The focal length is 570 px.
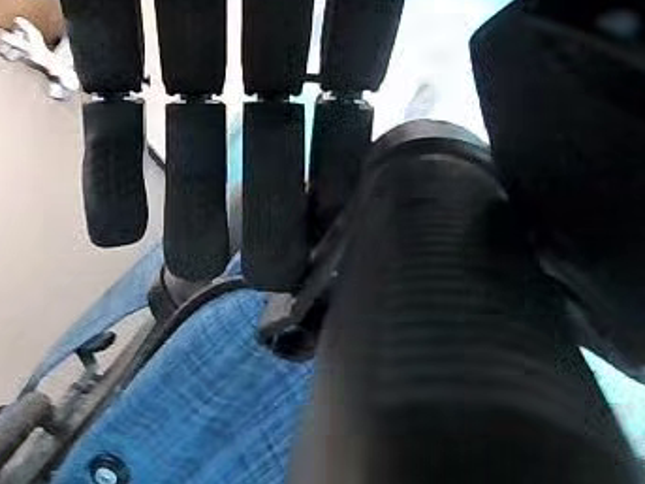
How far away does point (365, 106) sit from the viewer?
120 millimetres

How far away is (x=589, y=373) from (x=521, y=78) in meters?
0.032

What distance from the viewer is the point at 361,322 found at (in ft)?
0.199

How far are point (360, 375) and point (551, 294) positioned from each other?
2.7 cm

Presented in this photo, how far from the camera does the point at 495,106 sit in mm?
73

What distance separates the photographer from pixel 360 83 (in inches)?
4.65

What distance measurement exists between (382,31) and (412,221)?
0.054m

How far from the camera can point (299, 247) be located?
12.1 centimetres

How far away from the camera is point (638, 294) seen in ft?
0.236

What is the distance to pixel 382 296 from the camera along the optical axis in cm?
6.2

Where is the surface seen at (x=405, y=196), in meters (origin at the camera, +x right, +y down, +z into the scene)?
(0.011, -0.006, 0.079)

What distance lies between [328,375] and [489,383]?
1.5 cm

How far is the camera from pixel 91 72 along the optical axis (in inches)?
4.20

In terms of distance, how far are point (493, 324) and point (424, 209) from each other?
0.022m

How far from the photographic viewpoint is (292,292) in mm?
121

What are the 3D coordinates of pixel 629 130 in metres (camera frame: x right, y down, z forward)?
(0.031, -0.012, 0.063)

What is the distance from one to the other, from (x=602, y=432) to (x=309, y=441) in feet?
0.080

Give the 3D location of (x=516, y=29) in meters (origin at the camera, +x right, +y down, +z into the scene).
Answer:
(0.022, -0.024, 0.066)
